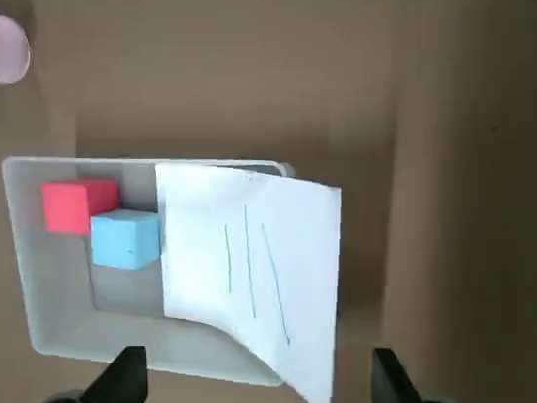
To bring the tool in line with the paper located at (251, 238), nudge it left.
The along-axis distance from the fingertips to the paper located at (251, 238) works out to 0.289 m.
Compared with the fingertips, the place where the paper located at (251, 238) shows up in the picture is higher.
